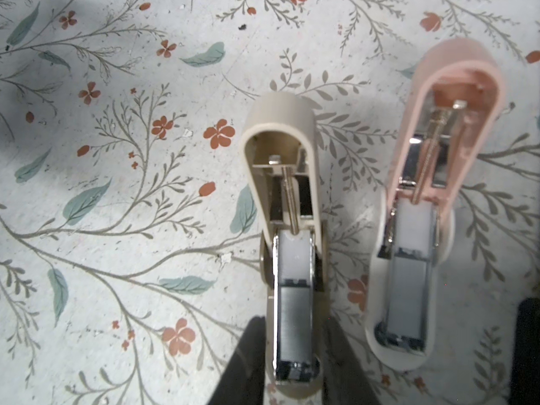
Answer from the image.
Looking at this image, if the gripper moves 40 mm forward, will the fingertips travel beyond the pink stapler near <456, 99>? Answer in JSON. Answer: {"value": true}
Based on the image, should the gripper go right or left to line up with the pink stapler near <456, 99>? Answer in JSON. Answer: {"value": "right"}
